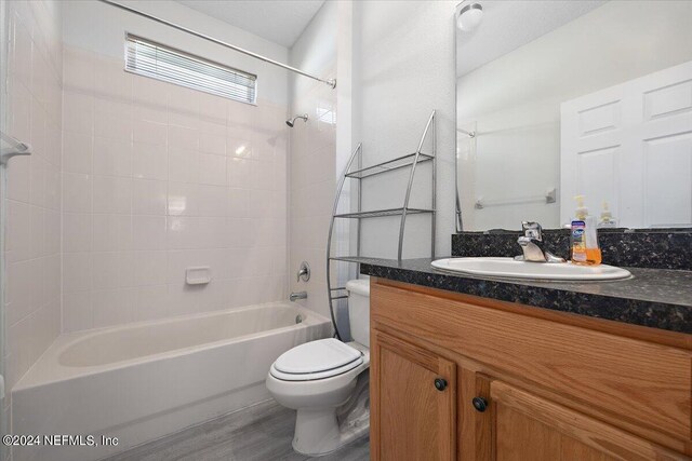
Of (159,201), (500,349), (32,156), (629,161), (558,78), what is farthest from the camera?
(159,201)

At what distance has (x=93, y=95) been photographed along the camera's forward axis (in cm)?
178

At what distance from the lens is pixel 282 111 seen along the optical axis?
8.24 feet

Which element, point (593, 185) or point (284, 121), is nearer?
point (593, 185)

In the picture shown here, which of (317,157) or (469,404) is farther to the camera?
(317,157)

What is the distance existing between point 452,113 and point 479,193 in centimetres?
41

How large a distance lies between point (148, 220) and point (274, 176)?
3.20ft

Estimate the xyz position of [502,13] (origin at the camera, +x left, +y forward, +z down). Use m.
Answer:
(-0.65, 1.19, -0.90)

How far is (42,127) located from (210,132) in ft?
3.03

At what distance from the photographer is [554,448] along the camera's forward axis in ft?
1.68

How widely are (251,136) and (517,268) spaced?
216cm

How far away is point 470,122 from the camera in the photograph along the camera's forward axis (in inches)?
49.8

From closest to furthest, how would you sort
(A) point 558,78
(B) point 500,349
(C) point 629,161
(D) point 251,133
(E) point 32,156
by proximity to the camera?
(B) point 500,349 → (C) point 629,161 → (A) point 558,78 → (E) point 32,156 → (D) point 251,133

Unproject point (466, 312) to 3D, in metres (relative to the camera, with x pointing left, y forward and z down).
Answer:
(-0.27, 0.65, 0.19)

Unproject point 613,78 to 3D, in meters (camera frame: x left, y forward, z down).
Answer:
(-0.83, 0.88, -0.47)

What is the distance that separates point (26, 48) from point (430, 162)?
1848mm

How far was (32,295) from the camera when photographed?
4.19 ft

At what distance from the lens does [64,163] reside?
1.68m

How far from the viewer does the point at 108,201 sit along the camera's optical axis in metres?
1.81

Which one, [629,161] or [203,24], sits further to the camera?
[203,24]

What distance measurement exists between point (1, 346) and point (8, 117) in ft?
2.65

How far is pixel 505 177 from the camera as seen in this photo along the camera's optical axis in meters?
1.15

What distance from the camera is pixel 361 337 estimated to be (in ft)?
5.01
